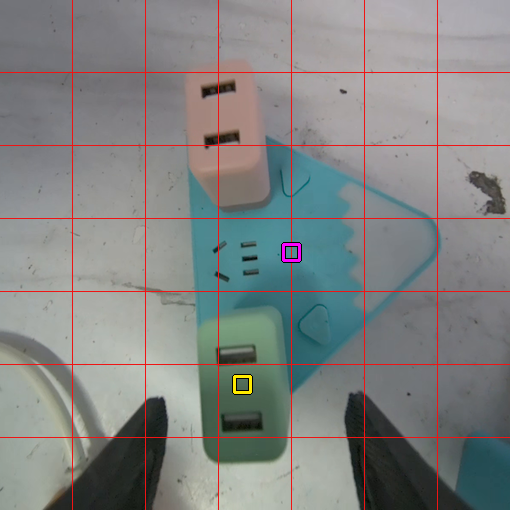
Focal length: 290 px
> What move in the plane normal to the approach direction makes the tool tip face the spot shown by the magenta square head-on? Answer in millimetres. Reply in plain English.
For a straight-on approach to the spot shown by the magenta square, shift the end effector 19 millimeters right and 24 millimeters up.
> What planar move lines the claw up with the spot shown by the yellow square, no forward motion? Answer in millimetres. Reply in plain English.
The sideways and vertical offset from the gripper's axis to the spot shown by the yellow square is 3 millimeters left and 14 millimeters up.
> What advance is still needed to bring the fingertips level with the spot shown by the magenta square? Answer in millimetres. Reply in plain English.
Counting only the direction the gripper points, the spot shown by the magenta square is ahead of the jaw tips by 58 millimeters.
